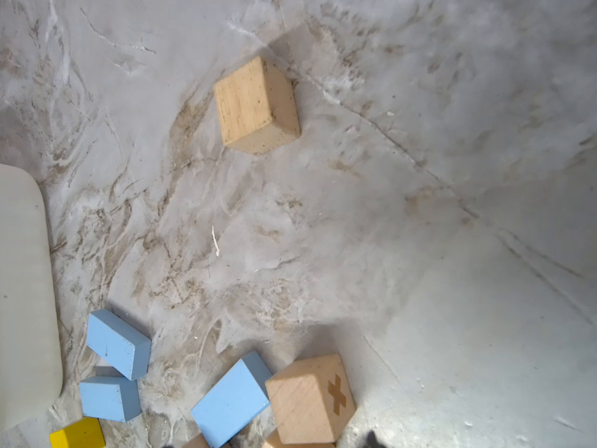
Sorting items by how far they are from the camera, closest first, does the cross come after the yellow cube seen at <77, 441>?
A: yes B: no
B

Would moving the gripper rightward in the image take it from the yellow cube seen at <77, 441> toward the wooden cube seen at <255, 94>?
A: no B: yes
B

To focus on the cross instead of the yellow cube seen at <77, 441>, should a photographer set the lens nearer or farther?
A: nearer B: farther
A

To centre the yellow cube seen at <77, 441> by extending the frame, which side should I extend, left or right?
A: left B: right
A

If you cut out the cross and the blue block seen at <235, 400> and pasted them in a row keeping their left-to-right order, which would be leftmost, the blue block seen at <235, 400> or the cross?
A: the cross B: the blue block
B

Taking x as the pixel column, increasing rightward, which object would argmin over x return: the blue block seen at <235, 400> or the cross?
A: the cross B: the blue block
B

